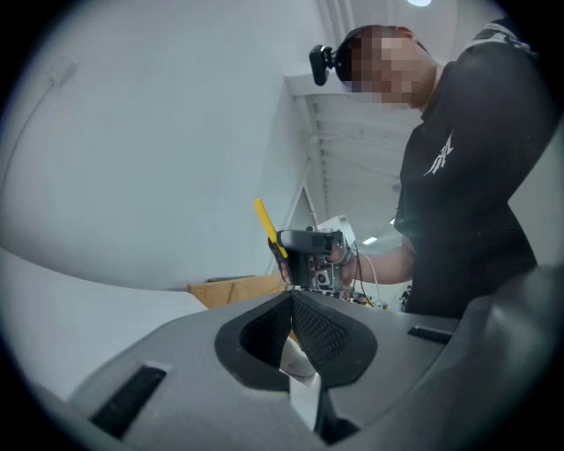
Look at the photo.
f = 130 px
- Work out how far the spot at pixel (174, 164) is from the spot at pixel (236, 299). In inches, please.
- 42.2 in
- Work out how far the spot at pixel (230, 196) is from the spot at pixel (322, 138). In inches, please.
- 59.1 in
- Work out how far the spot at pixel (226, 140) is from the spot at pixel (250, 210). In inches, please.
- 21.9 in
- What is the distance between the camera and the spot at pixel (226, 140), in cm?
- 67.5 cm
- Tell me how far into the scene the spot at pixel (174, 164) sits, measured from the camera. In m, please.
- 0.478 m
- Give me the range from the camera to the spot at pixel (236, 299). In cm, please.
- 101.5 cm
